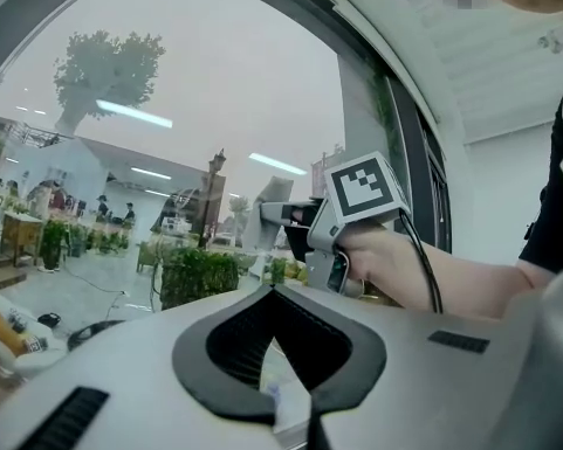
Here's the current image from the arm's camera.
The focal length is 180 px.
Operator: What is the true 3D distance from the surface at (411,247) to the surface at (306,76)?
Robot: Around 950 millimetres.
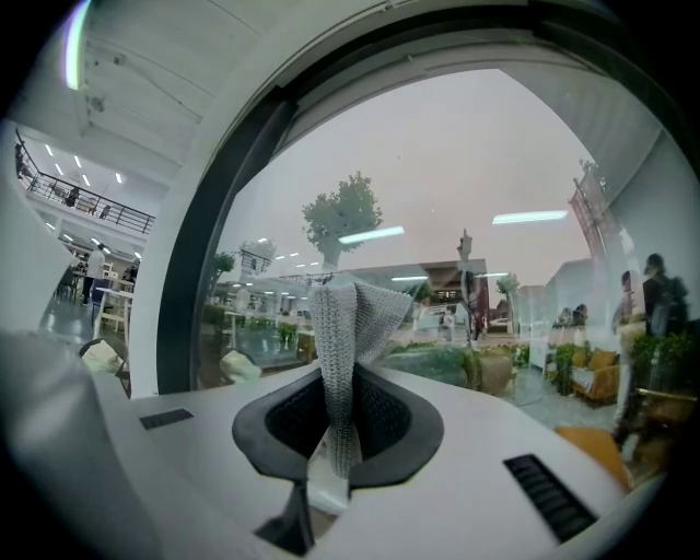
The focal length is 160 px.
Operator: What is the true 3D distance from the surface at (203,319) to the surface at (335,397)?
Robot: Around 655 millimetres.
